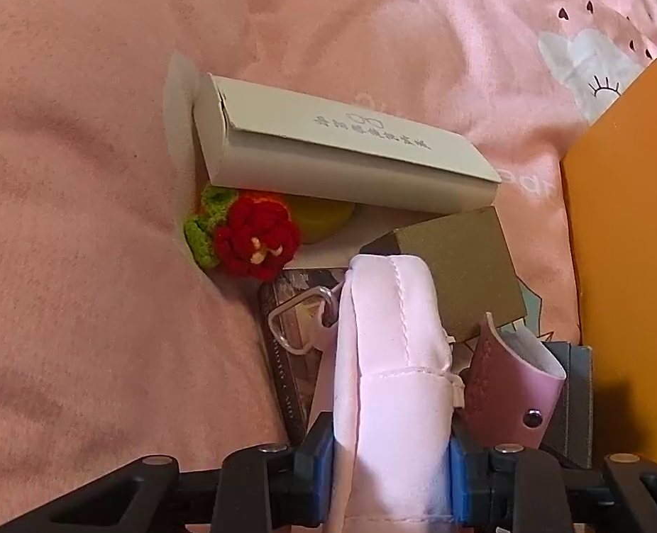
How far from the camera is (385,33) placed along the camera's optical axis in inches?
13.04

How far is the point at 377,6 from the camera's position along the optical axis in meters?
0.341

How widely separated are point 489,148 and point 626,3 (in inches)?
16.55

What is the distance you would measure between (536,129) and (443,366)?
27.5 centimetres

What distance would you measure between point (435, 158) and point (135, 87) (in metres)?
0.147

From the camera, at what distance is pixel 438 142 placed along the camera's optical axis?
27.4 cm

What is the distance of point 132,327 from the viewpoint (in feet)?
0.493

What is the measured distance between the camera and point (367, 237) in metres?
0.275

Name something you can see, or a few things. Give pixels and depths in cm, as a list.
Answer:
- pink quilt (38, 110): 13.7 cm
- gold box (457, 268): 24.2 cm
- pink case (511, 387): 16.6 cm
- pale pink fabric pouch (386, 381): 12.5 cm
- crocheted red flower (251, 239): 21.3 cm
- dark book (291, 366): 21.9 cm

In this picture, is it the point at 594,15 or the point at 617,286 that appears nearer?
the point at 617,286

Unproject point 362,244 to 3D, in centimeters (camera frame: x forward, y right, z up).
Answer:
(27.3, 1.8, 1.1)

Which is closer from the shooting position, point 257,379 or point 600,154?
point 257,379

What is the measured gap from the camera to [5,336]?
0.108 m

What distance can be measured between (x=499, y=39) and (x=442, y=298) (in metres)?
0.251

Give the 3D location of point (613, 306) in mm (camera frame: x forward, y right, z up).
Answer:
(272, 162, -21)

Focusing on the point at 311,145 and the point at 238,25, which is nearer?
the point at 311,145

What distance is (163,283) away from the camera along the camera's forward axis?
182 millimetres

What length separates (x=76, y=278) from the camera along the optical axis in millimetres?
133
